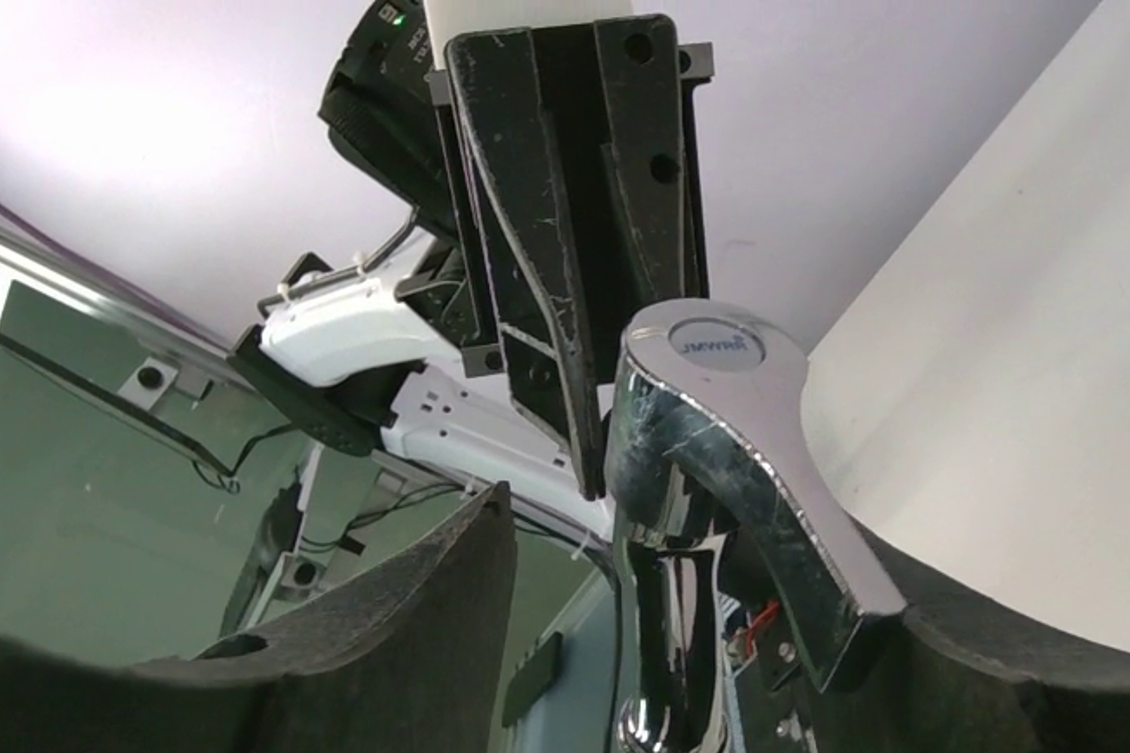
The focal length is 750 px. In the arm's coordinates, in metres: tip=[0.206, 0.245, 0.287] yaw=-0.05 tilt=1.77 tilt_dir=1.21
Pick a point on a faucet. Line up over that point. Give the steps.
Faucet: at (712, 476)
Going straight down, the gripper lands: right of the image
Gap right in the image ≈ 0.029 m (as if seen from straight overhead; perspective puts the point's pixel left of the landing spot)
Gap up in the image ≈ -0.035 m
Image right, in the arm's axes = (cos(yaw), sin(yaw)) = (cos(-0.05), sin(-0.05)) = (0.999, -0.050)
Image up, in the arm's axes = (-sin(yaw), cos(yaw)) = (0.050, 0.999)
Move = gap right × image right + gap up × image up = 0.029 × (0.999, -0.050) + (-0.035) × (0.050, 0.999) = (0.027, -0.036) m
New position = tip + move = (0.206, 0.245) + (0.027, -0.036) = (0.233, 0.209) m
Length of the move = √(0.027² + (-0.036)²) = 0.045 m
Lined up to begin with (within 0.02 m)? 0.045 ≥ 0.02, so no
